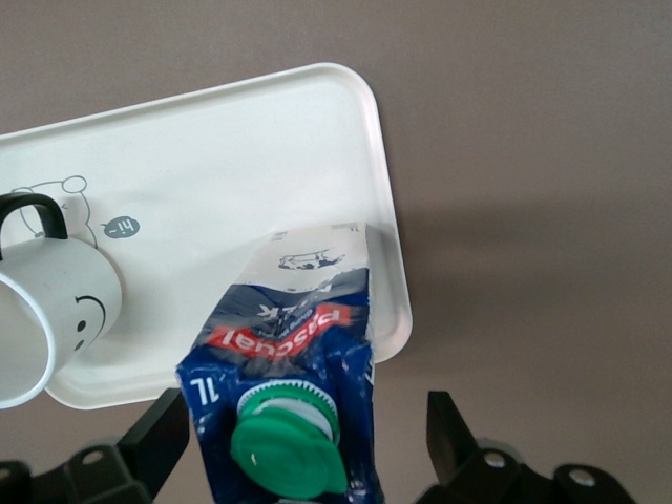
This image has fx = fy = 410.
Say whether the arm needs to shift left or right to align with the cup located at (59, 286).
Left.
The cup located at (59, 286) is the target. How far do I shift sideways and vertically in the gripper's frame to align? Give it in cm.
16.3 cm left, 2.9 cm up.
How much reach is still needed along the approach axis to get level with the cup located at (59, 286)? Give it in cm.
Around 9.4 cm.
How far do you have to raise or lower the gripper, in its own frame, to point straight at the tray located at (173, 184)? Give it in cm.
9.4 cm up.
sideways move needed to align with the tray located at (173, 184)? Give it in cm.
10.8 cm left.
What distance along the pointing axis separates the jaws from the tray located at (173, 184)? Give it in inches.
Around 5.7 in.
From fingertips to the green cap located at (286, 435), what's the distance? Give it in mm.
Around 55 mm.
